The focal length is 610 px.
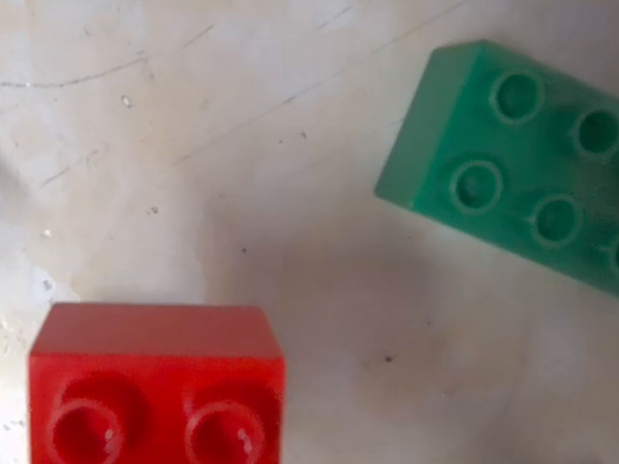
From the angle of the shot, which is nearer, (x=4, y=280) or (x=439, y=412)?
(x=4, y=280)

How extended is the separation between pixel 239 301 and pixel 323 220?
0.025 meters

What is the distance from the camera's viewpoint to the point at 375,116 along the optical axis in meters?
0.140

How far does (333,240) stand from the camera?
142mm

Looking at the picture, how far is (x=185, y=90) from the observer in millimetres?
128

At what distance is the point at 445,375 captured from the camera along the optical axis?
154 millimetres

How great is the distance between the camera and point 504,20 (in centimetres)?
14.4

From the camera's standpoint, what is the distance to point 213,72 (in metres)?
0.129

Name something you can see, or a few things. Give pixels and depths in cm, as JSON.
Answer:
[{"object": "red lego brick", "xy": [154, 423], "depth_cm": 7.4}]

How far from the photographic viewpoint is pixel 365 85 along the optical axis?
0.453ft

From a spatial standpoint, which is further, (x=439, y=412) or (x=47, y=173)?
(x=439, y=412)

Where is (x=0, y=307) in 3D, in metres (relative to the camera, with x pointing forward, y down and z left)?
(0.124, 0.016, 0.069)

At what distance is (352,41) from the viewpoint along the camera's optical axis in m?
0.136

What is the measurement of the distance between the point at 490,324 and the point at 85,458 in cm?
10.7

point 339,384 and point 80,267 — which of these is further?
point 339,384

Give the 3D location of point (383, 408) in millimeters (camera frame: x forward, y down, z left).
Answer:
(152, 38, -15)
